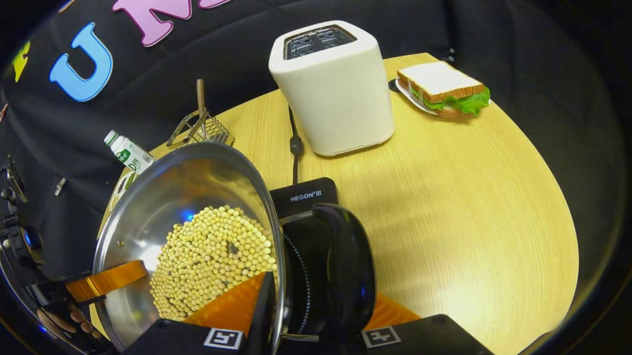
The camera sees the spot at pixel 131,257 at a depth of 0.181 metres.
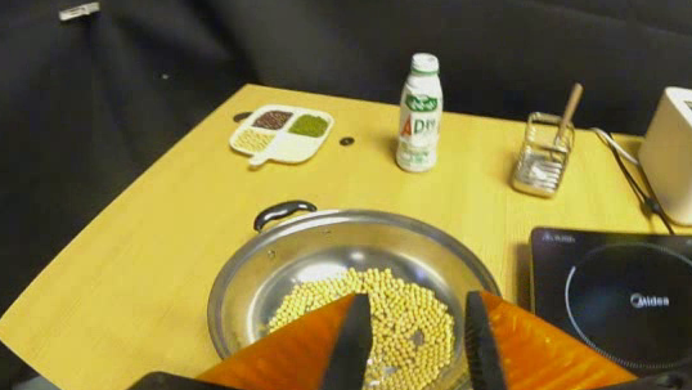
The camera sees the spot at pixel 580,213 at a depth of 0.553 metres.
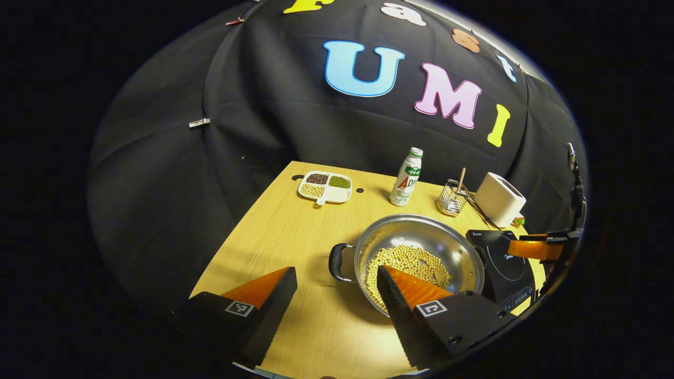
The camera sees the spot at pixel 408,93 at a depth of 0.545 metres.
